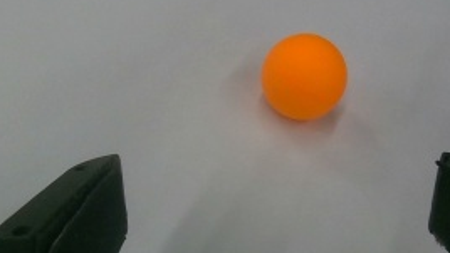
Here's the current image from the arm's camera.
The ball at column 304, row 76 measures 0.04 m across.
